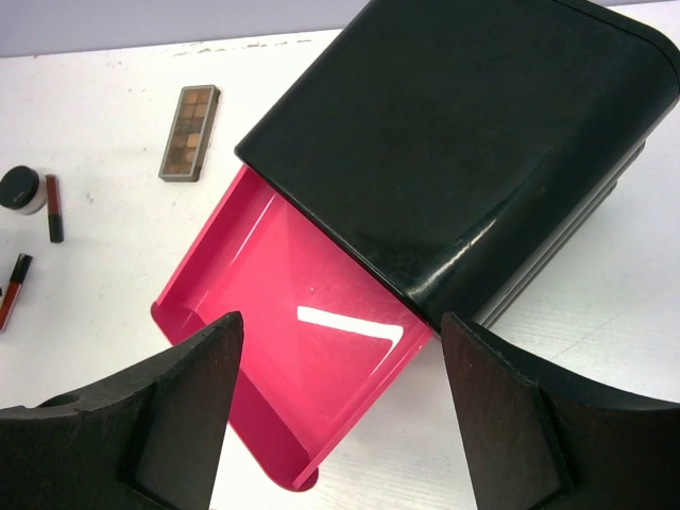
**Judging from the image, how far is point (54, 49) from point (490, 422), in cm?**
81.4 centimeters

**I'd like the distance from the camera to point (111, 324). Report lengths in cm.**
48.2 centimeters

**Is it more than 30 centimeters from the camera to point (220, 31)? Reply YES or NO.**
YES

**distance camera point (316, 105)
Report lengths in cm.**
26.0 centimeters

